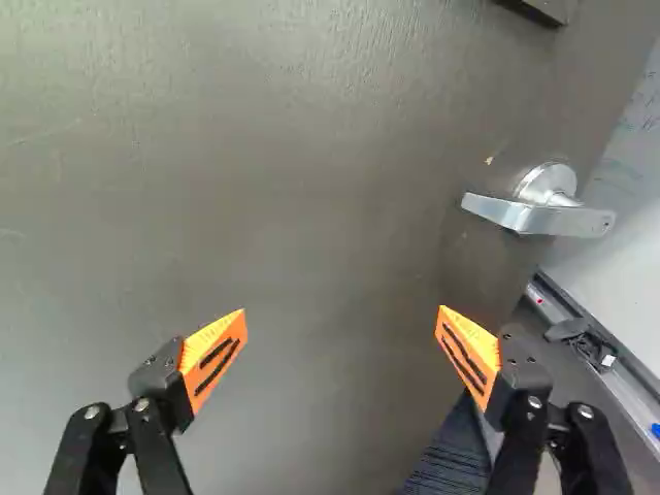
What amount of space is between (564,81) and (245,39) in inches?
11.09

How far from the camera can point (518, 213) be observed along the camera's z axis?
21.0 centimetres

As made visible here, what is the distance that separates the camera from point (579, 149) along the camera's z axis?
0.866 ft

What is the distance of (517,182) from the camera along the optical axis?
262mm

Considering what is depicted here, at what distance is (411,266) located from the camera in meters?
0.275

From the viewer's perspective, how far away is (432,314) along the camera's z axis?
0.323 m

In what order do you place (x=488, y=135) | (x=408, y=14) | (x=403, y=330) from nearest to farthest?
1. (x=408, y=14)
2. (x=488, y=135)
3. (x=403, y=330)

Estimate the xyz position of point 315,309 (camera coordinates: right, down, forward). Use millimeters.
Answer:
(-26, 56, 264)

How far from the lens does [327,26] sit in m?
0.157

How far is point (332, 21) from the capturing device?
15.7 centimetres

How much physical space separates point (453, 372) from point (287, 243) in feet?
1.195

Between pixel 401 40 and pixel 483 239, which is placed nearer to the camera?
pixel 401 40

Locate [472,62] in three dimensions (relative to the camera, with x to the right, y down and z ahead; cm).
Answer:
(10.7, -15.7, 19.4)

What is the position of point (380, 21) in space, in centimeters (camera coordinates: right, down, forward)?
(2.8, -16.2, 16.5)

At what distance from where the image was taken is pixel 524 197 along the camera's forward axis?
10.35 inches

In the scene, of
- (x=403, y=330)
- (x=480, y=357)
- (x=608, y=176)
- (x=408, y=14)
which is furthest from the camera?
(x=608, y=176)

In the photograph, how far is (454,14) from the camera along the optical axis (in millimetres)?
175

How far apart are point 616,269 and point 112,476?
94.7cm

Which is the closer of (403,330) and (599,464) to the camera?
(599,464)

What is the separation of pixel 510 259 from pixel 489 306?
0.076 m

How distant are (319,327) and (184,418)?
172 mm

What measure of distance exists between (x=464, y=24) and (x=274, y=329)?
31.1 centimetres
